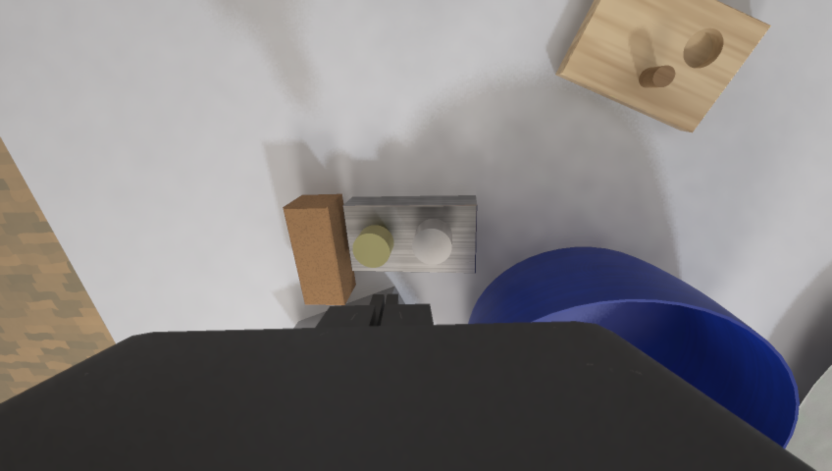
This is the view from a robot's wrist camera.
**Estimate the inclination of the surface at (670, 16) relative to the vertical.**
90 degrees

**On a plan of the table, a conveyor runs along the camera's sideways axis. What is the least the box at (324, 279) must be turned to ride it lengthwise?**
86 degrees

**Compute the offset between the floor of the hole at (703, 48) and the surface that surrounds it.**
0.6 cm

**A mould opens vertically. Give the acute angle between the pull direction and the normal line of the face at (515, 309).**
87 degrees

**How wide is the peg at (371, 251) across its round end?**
1.9 cm

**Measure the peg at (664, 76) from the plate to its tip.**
1.1 cm

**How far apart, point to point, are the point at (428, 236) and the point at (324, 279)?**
6.5 cm

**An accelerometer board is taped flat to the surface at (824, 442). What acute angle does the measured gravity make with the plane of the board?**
73 degrees

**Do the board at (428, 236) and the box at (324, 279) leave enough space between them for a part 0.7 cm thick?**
nope

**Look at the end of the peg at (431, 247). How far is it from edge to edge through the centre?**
1.9 cm

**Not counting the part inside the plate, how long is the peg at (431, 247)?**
1.3 cm

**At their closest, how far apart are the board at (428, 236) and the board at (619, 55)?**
6.5 cm

